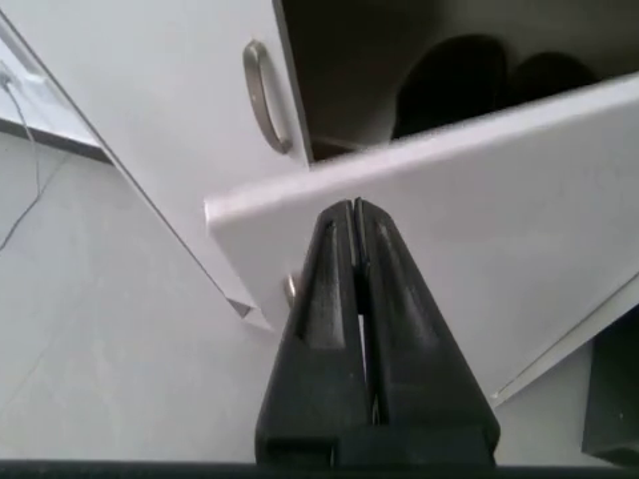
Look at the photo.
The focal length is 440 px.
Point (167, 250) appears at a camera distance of 117.6 cm.
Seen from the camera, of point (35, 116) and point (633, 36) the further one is point (35, 116).
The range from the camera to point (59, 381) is 106.3 cm.
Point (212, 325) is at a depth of 106.5 cm.
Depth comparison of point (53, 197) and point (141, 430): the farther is point (53, 197).
